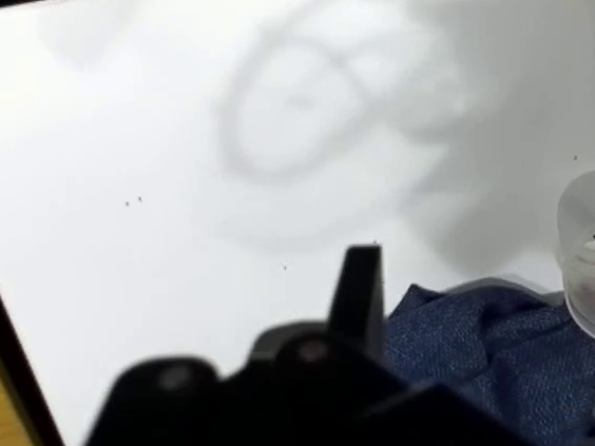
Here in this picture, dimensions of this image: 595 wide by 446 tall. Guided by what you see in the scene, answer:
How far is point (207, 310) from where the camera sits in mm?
617

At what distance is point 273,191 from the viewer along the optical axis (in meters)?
0.569

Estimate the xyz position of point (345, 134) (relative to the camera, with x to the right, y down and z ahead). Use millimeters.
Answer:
(34, -62, 544)

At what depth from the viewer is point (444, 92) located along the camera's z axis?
0.520 m

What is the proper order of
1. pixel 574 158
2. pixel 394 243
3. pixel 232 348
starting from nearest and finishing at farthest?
1. pixel 574 158
2. pixel 394 243
3. pixel 232 348

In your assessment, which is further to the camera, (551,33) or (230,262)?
(230,262)

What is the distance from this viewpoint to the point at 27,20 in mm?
541

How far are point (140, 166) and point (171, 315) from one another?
12.2 centimetres

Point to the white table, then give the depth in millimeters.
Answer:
(131, 122), 562 millimeters

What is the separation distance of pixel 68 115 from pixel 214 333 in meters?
0.194

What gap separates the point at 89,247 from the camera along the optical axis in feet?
1.991

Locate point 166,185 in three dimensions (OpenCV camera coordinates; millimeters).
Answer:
(-91, -28, 578)

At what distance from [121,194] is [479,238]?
260mm

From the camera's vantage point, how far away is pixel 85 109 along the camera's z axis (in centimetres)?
56.2

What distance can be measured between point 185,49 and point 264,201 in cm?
12.0

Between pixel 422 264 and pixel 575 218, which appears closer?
pixel 575 218

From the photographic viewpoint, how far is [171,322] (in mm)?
626

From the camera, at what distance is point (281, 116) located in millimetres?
544
